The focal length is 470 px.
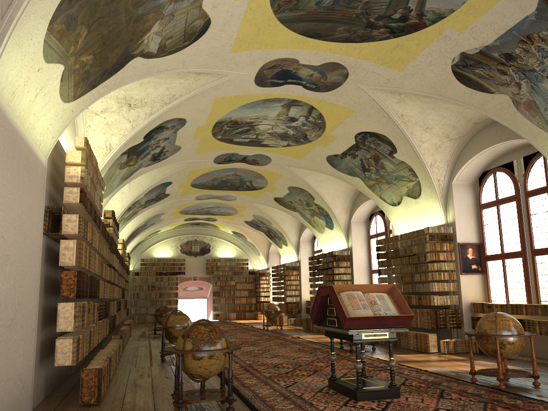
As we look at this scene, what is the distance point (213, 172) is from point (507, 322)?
49.4 feet

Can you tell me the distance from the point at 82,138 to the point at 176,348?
423cm

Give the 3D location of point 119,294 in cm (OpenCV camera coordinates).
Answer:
(-685, 350, 2099)

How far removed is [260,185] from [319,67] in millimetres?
12241

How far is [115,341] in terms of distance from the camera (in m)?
14.8

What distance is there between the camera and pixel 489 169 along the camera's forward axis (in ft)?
48.9

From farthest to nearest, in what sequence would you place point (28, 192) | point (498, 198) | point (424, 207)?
point (424, 207), point (498, 198), point (28, 192)

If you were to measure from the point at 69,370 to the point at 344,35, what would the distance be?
1036 centimetres

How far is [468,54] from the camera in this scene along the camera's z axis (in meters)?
10.4

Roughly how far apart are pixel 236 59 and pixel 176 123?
356cm

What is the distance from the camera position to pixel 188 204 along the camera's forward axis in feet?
94.3

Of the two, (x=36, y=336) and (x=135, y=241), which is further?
(x=135, y=241)

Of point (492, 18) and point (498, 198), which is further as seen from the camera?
point (498, 198)

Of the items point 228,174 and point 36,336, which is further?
point 228,174

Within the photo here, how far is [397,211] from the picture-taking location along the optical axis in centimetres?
1785

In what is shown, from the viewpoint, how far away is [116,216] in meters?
20.1

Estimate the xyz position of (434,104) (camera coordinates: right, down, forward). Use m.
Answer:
(4.42, -3.04, 13.09)

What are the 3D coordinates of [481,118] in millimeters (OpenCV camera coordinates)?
(5881, -2735, 13456)

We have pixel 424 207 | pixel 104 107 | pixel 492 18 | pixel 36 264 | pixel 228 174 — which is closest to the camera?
pixel 36 264

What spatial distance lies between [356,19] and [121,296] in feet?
59.5

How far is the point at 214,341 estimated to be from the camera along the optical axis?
7553 mm

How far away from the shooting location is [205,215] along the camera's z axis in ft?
110

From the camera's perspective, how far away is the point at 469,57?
1045 centimetres
